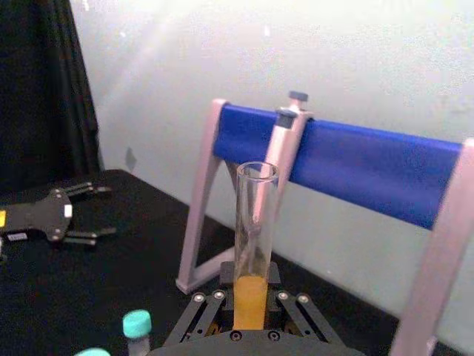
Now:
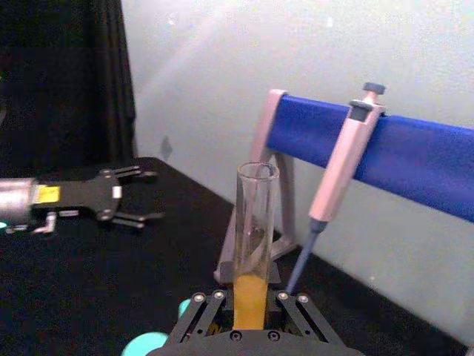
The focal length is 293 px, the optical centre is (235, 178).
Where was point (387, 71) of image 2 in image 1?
[321, 76]
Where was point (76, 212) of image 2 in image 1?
[25, 235]
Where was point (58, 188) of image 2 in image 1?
[4, 213]
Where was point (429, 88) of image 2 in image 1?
[358, 90]
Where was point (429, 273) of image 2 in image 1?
[375, 262]
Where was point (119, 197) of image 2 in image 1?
[70, 216]
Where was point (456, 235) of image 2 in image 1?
[394, 225]
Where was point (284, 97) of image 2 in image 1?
[225, 106]
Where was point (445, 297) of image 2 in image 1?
[391, 283]
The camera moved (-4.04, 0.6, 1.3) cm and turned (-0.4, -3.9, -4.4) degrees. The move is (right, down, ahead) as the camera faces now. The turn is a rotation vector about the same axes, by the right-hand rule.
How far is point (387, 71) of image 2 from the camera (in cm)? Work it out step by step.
Match in image 1: (321, 76)
Lens distortion: small
Without the rotation = (321, 76) rotated by (0.4, 3.9, 4.4) degrees = (351, 79)
Parallax in x = 351 - 387 = -36 px
Pixels from centre = 351 - 235 = 116 px
Depth = (focal length * move right - pixels from centre * move ahead) / parallax = (293 * (-4.04) - 116 * 1.3) / (-36) = (-1183.72 - 150.8) / (-36) = -1334.52 / (-36) = 37.1 cm
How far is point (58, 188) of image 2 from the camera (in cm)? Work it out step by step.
Match in image 1: (4, 213)
Lens distortion: small
Without the rotation = (4, 213) rotated by (0.4, 3.9, 4.4) degrees = (33, 193)
Parallax in x = 33 - 58 = -25 px
Pixels from centre = 33 - 235 = -202 px
Depth = (focal length * move right - pixels from centre * move ahead) / parallax = (293 * (-4.04) - (-202) * 1.3) / (-25) = (-1183.72 - (-262.6)) / (-25) = -921.12 / (-25) = 36.8 cm
